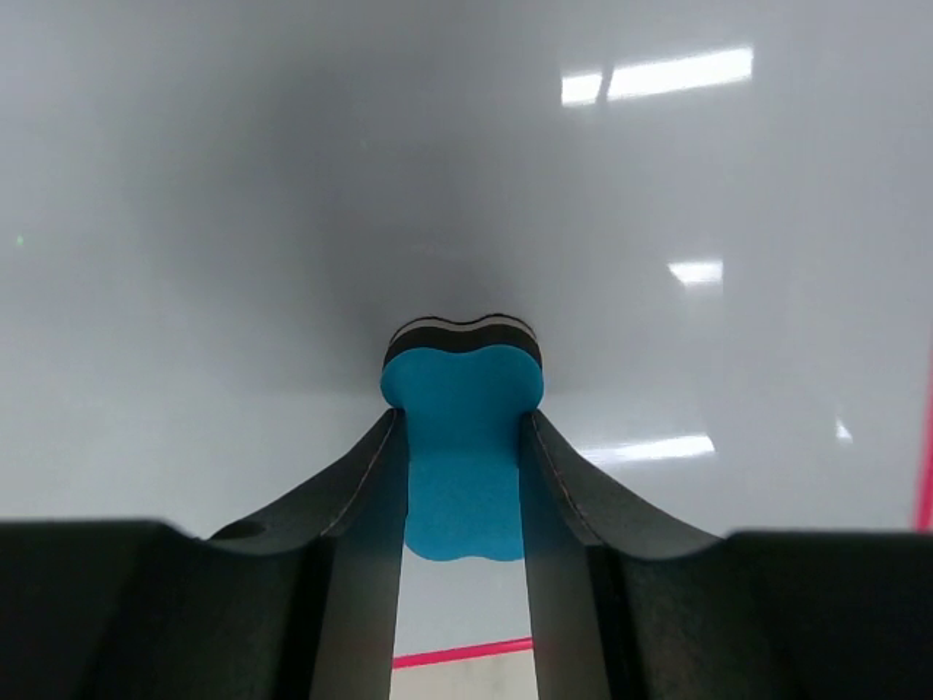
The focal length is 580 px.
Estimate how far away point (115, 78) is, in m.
0.14
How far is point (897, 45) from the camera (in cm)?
13.4
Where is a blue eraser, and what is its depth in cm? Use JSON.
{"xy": [462, 467], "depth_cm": 15.3}
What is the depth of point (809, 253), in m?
0.15
